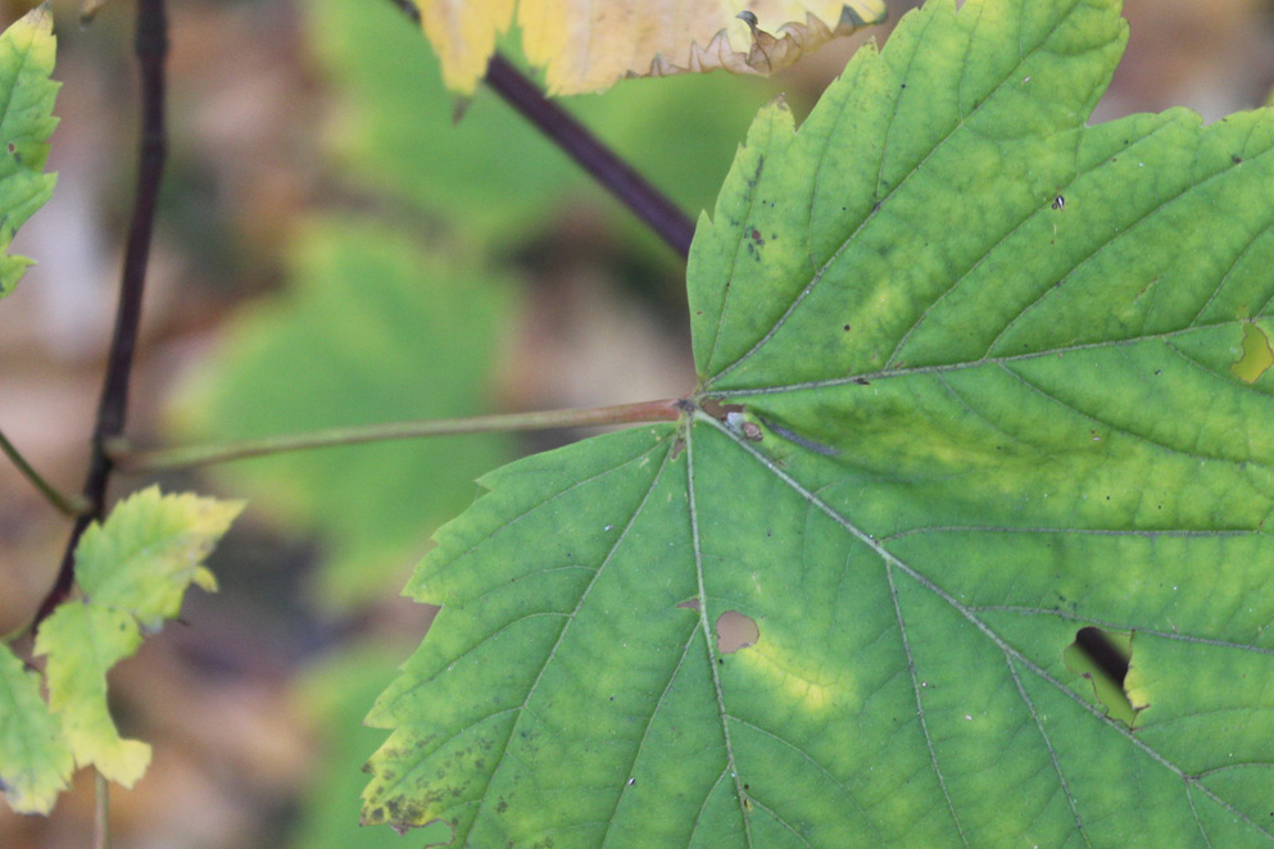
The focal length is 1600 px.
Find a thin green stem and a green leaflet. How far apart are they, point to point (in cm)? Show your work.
Thin green stem: pixel (385, 434), depth ~ 12.8 cm
Green leaflet: pixel (923, 608), depth ~ 12.0 cm
Difference in the image plane ~ 4.5 cm
Depth difference = 12.8 - 12.0 = 0.8 cm
Distance = sqrt(difference in the image plane**2 + depth difference**2) = sqrt(4.5**2 + 0.8**2) = 4.6 cm
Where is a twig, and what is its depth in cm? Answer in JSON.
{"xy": [132, 258], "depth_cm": 14.1}
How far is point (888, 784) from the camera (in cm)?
11.9
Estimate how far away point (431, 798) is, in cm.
11.7
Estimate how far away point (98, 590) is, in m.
0.13
